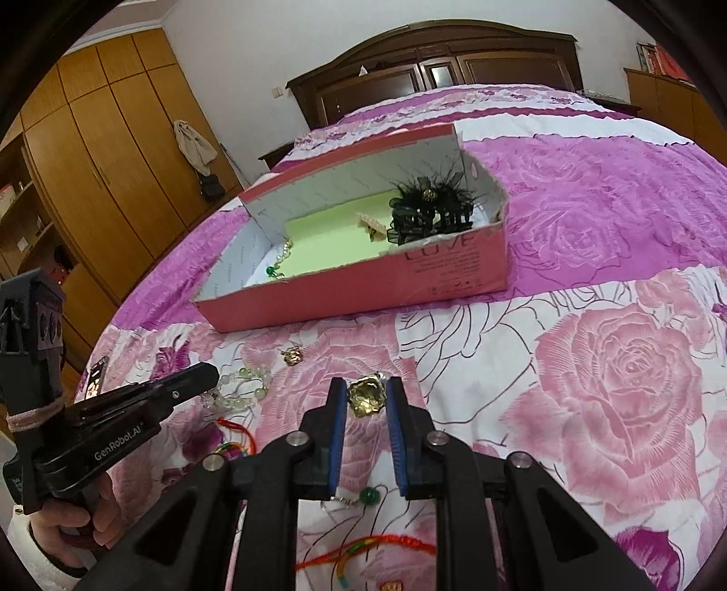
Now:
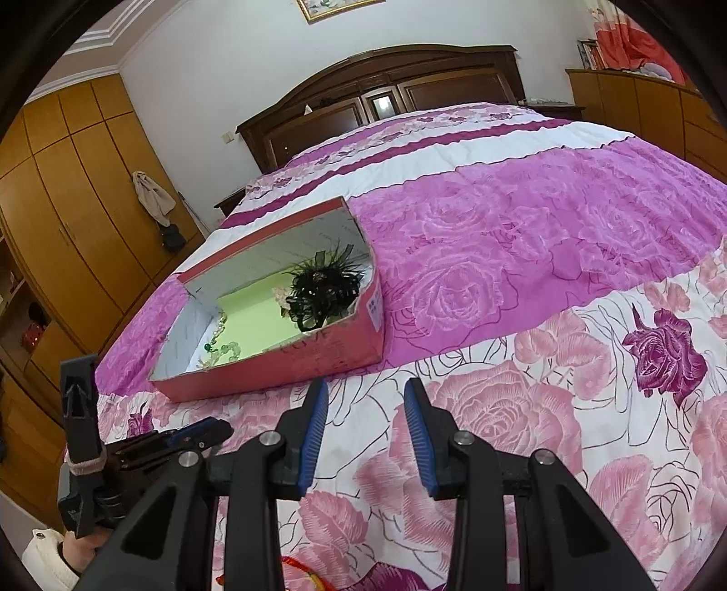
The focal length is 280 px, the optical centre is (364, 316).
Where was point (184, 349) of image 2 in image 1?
[238, 273]
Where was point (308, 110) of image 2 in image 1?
[363, 71]
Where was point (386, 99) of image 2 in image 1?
[445, 69]
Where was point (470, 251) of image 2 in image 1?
[579, 201]
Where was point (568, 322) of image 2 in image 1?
[674, 279]
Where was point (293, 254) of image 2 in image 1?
[385, 179]
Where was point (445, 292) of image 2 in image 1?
[565, 232]
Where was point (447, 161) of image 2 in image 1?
[522, 128]
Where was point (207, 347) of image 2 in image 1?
[269, 270]
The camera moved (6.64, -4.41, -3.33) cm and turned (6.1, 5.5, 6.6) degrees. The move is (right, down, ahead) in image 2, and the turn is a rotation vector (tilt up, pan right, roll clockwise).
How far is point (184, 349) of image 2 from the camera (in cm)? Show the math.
Match in image 1: (238, 273)
Lens distortion: too large to triangulate
Estimated depth ≈ 32.5 cm
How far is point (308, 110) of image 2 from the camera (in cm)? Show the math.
Match in image 1: (363, 71)
Lens distortion: too large to triangulate
Estimated depth ≈ 150.3 cm
